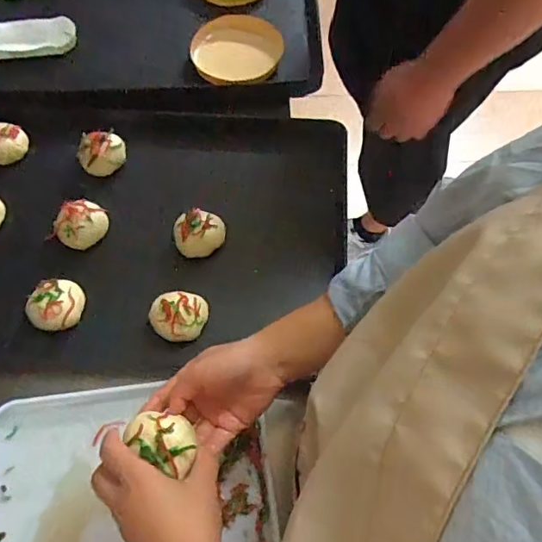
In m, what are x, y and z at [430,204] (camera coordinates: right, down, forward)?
(0.126, -0.052, 0.418)

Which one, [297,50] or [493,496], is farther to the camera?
[297,50]

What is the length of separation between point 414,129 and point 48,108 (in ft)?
1.815

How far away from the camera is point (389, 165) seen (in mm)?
1234

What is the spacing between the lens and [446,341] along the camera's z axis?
0.240 metres

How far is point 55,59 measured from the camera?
857 mm

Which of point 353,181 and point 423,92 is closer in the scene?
point 423,92

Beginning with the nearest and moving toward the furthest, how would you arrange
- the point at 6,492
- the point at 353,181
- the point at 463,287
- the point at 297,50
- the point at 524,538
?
the point at 524,538, the point at 463,287, the point at 6,492, the point at 297,50, the point at 353,181

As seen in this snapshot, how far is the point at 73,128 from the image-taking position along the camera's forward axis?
0.786 m

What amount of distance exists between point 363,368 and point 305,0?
79.2cm

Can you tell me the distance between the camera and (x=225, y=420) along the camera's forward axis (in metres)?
0.508

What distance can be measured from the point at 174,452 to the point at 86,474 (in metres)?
0.212

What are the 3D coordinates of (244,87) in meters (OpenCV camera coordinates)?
(-0.041, -0.278, 0.794)

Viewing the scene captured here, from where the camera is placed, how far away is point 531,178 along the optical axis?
1.047ft

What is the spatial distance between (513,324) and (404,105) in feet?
2.090

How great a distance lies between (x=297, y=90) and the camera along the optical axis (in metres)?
0.840

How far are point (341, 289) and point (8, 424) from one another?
431mm

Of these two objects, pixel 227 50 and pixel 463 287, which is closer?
pixel 463 287

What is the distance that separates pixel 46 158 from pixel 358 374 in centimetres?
67.1

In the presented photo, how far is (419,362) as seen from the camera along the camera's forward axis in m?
0.248

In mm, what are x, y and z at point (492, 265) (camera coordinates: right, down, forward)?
(100, -2, 241)

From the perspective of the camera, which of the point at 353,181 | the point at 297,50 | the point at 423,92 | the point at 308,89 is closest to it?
the point at 423,92

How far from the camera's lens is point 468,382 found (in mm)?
227
